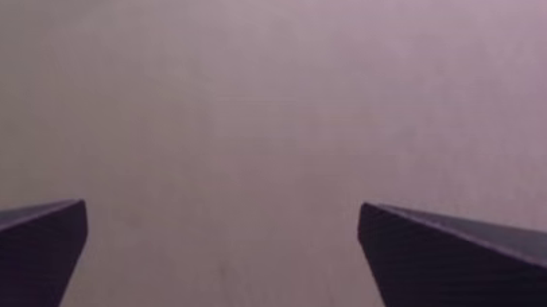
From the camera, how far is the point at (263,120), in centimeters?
29.6 cm
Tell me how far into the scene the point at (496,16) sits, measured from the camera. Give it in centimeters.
31.9 cm
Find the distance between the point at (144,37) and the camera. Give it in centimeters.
31.9 cm
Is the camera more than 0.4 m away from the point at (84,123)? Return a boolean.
false
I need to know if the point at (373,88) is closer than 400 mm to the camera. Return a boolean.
true
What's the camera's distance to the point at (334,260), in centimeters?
26.6 cm
